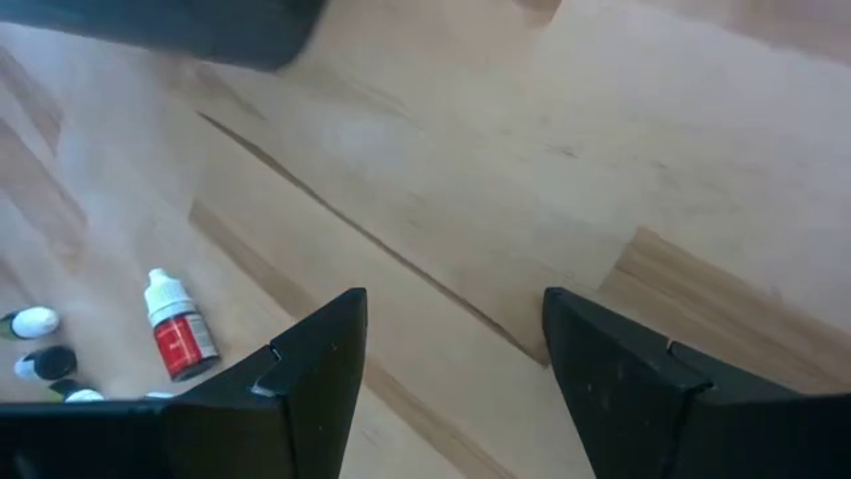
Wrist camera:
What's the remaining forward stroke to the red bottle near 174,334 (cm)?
5.2
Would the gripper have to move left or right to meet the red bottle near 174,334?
left
